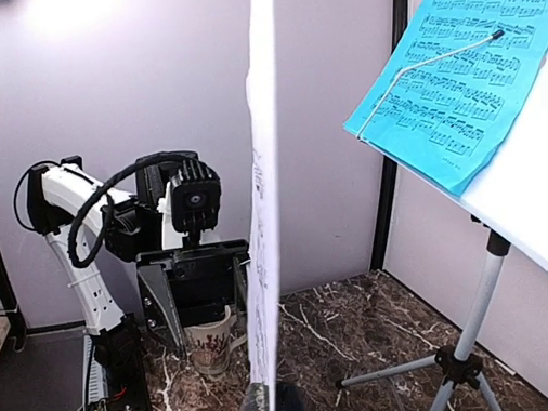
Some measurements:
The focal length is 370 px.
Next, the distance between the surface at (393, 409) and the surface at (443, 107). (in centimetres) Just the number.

54.6

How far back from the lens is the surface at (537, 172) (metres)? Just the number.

0.230

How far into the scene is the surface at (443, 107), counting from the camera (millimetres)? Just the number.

337

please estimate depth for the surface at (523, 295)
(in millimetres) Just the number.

649

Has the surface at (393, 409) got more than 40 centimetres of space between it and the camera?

yes

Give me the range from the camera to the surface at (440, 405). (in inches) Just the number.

14.3

